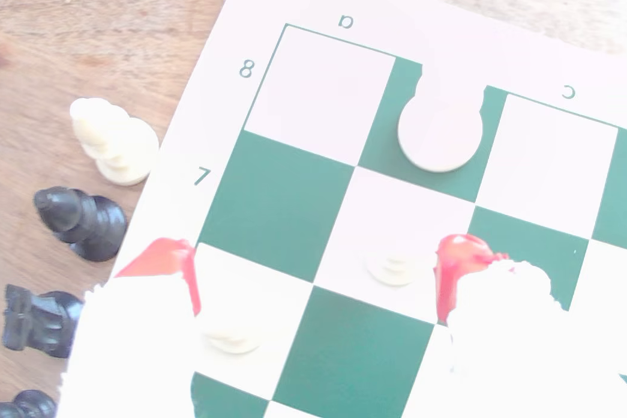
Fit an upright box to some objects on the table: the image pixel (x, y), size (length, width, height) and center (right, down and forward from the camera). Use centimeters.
1. black chess piece: [47, 322]; [2.0, 1.2, 3.7]; [-8.0, 3.7, 20.4] cm
2. black chess piece: [94, 227]; [1.9, 1.3, 4.5]; [-6.7, 0.6, 20.5] cm

